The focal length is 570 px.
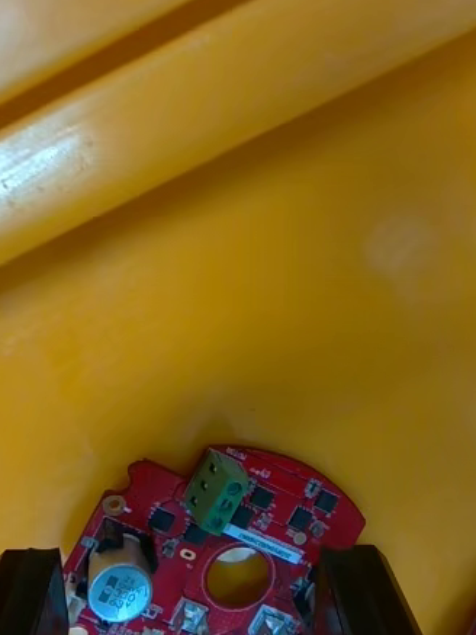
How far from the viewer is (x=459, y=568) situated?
0.184m

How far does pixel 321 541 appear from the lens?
0.543 feet

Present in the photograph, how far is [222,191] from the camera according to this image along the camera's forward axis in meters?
0.136

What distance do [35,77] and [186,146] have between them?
20 millimetres

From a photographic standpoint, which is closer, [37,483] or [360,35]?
[360,35]

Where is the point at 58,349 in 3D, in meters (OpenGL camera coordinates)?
(-0.045, -0.008, -0.141)

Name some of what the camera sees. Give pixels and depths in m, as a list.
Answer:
- round red circuit board (218, 609): 0.162 m

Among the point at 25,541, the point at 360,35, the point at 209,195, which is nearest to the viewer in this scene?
the point at 360,35

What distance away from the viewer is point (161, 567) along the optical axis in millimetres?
156

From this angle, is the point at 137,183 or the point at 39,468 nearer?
the point at 137,183

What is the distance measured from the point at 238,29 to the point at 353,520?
0.139 metres

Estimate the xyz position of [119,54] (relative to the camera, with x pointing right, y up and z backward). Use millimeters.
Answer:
(-14, 32, -67)

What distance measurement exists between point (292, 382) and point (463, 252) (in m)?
0.056

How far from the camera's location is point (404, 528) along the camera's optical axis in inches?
6.91

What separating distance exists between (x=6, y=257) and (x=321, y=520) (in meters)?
0.125

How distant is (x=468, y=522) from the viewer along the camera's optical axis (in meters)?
0.179

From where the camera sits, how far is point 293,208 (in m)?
0.140

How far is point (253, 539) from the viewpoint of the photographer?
0.525 ft
